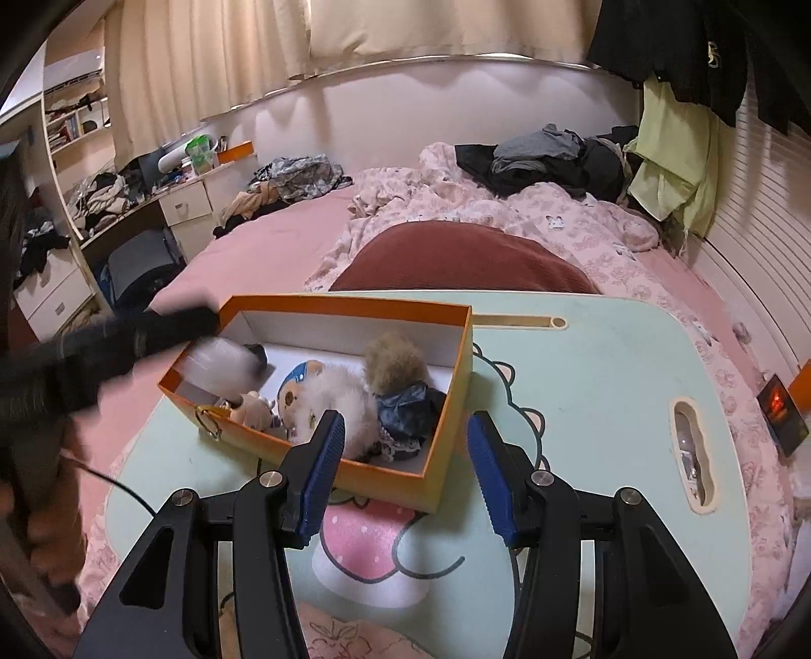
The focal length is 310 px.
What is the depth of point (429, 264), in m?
0.361
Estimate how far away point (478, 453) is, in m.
0.100
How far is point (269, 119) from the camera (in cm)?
116.0
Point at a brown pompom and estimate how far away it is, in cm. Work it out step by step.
Location: (396, 360)
Edges: (364, 373), (422, 352)
Apparent size = sqrt((422 - 364)^2 + (373 - 352)^2) = 62 px
Real size: about 4.4 cm
Distance = focal length * real size / apparent size = 310 * 4.4 / 62 = 22.0 cm
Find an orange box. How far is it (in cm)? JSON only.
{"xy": [387, 487], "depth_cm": 15.2}
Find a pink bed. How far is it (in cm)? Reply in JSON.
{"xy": [264, 244], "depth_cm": 97.7}
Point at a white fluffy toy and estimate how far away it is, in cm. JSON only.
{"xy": [345, 401], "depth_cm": 16.5}
